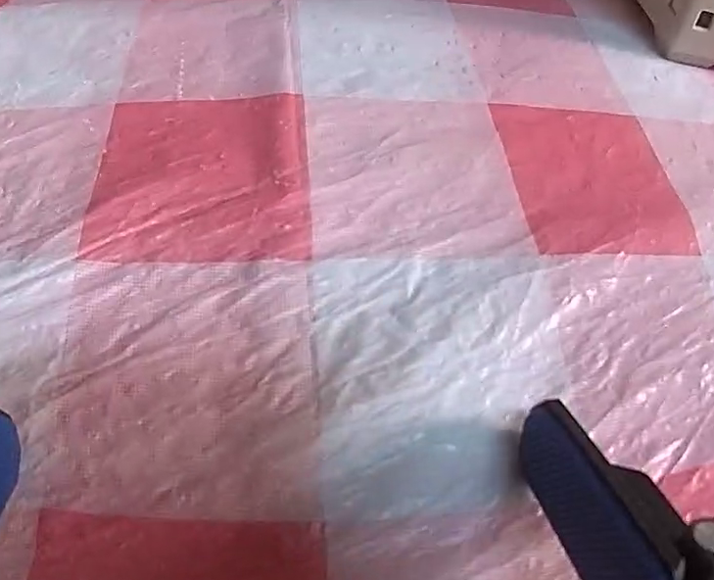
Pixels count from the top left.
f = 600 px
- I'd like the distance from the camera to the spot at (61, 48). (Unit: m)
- It's about 0.172 m away.
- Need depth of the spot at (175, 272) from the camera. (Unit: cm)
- Around 13.3 cm.
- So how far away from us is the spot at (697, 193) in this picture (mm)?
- Estimated at 169 mm.
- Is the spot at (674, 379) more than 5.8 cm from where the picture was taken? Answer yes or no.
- Yes
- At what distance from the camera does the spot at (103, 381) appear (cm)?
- About 11.7 cm.
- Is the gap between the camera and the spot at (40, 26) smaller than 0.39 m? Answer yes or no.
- Yes
